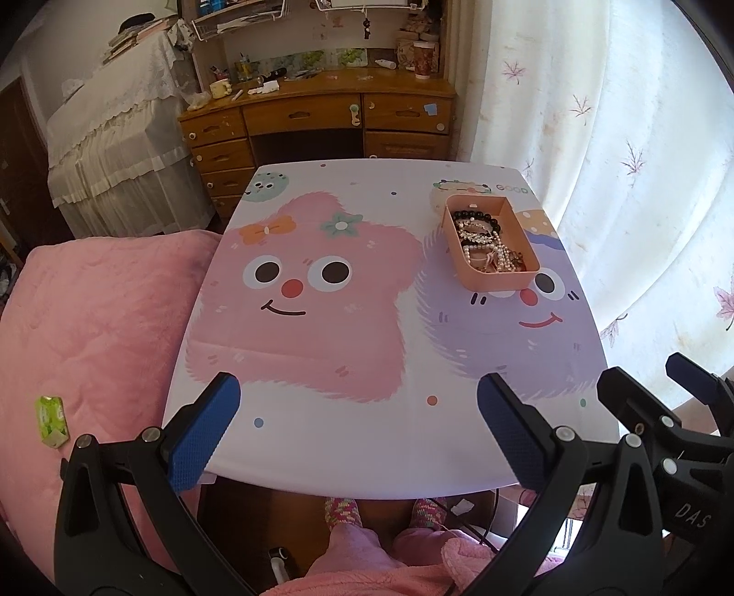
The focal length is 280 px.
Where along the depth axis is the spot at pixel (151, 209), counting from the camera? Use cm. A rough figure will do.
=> 124
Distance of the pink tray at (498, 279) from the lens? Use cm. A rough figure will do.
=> 38
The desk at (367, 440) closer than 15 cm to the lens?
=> No
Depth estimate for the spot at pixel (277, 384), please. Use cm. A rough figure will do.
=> 34
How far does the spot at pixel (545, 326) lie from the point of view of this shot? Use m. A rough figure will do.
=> 0.36
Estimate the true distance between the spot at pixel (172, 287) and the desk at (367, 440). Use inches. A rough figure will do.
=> 25
